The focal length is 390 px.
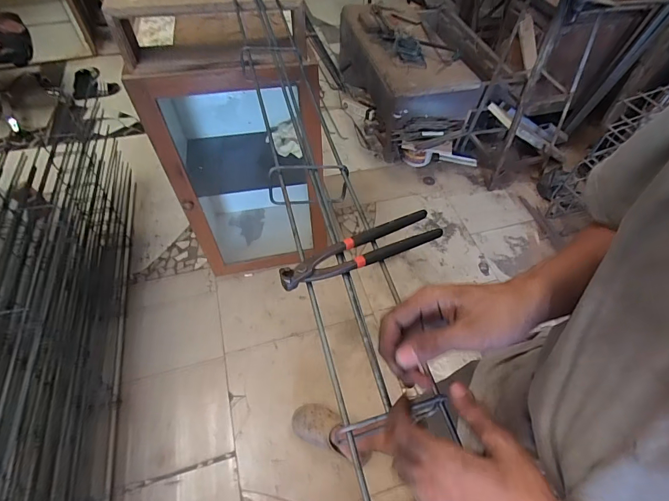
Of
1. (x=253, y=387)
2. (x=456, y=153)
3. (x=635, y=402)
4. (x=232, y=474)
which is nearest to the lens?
(x=635, y=402)

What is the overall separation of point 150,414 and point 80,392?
228 mm

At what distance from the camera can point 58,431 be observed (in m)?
1.200

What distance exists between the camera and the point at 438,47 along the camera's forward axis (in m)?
2.090

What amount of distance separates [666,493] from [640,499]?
0.84 inches

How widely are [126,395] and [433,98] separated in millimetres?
1883

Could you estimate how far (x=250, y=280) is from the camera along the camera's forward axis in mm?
1721

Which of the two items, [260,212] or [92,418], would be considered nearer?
[92,418]

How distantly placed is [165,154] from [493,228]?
1519 mm

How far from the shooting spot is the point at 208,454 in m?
1.302

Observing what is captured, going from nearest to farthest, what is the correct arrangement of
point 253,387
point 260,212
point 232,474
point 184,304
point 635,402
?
point 635,402 → point 232,474 → point 253,387 → point 184,304 → point 260,212

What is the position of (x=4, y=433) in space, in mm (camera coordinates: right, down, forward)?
(-861, 482, 1082)

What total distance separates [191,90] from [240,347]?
931 mm

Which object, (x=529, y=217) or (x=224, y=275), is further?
(x=529, y=217)

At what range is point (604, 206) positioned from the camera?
360mm

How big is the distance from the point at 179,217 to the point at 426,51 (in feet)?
5.231

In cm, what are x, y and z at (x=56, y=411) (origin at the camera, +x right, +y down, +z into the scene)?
(-81.9, 47.7, 120.9)

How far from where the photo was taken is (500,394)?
0.453 m

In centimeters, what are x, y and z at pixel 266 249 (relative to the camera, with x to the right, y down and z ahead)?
(-32.4, -0.5, 189.8)

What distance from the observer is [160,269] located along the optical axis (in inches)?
69.50

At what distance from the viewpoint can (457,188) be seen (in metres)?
2.070

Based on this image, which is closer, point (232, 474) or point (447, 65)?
point (232, 474)

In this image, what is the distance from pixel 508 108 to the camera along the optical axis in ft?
6.941
